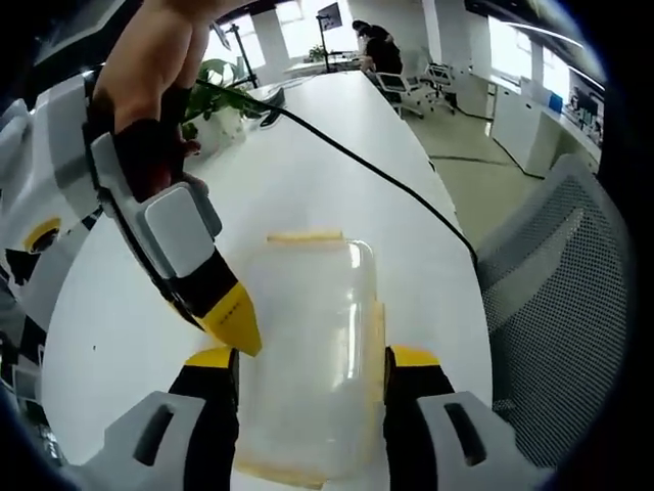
Euclidean distance the potted plant seen at (221,103) to the white table seen at (307,164) ... 32.9 centimetres
depth order the potted plant seen at (221,103) vs the surface at (393,97) - farther ... the surface at (393,97)
extra depth of the surface at (342,194) over the surface at (360,410) ... 16.3 centimetres
farther from viewpoint the surface at (263,400) vs the white table seen at (307,164) ... the white table seen at (307,164)
the surface at (393,97) ↔ the surface at (476,106) distance ... 152.8 centimetres
